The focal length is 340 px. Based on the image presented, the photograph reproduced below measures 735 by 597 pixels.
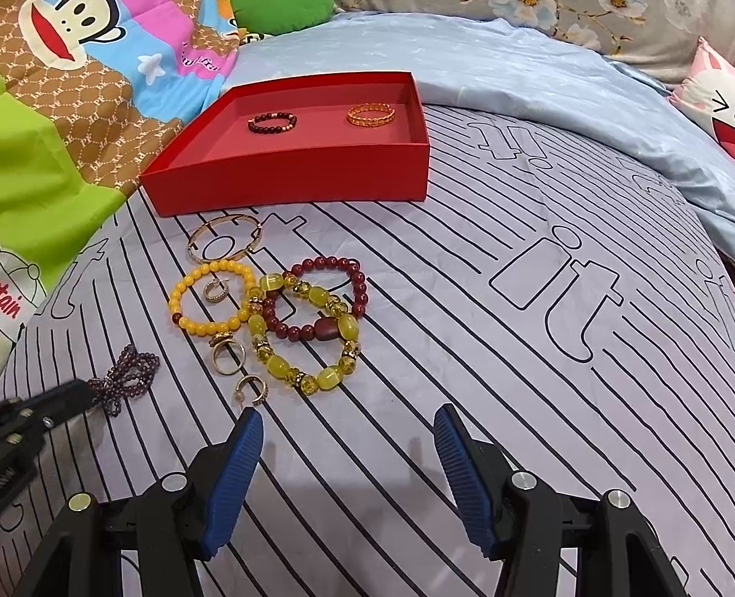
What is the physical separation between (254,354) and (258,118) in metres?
0.349

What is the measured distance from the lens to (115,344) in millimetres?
191

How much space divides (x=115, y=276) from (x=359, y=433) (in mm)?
234

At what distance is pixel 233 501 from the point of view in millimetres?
76

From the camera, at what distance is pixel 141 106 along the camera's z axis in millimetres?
368

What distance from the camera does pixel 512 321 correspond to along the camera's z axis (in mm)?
191

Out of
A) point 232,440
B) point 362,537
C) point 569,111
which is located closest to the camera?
point 232,440

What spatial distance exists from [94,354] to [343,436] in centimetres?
18.7

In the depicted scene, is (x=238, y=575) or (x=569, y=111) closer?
(x=238, y=575)

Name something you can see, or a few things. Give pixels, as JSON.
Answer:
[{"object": "chunky yellow-green bracelet", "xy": [302, 338]}]

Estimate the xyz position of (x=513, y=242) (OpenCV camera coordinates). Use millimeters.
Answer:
(104, -41, 231)

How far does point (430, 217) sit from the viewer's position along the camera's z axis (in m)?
0.249

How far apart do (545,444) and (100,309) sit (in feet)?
1.017

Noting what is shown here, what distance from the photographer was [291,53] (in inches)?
20.81

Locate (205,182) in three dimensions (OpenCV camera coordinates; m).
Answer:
(-0.128, -0.096, 0.247)

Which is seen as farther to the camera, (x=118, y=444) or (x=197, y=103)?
(x=197, y=103)

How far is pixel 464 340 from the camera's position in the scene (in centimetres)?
18.4

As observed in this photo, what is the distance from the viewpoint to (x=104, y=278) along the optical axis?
9.09 inches
